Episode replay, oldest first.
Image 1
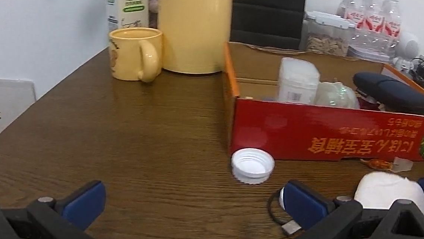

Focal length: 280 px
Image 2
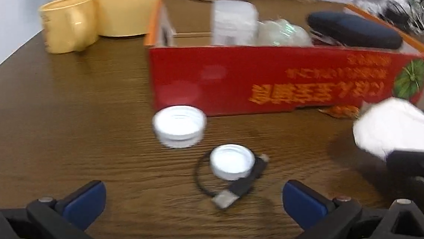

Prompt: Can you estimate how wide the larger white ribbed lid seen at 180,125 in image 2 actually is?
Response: approx. 4.2 centimeters

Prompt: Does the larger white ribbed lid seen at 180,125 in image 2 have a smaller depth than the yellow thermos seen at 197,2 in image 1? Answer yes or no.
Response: yes

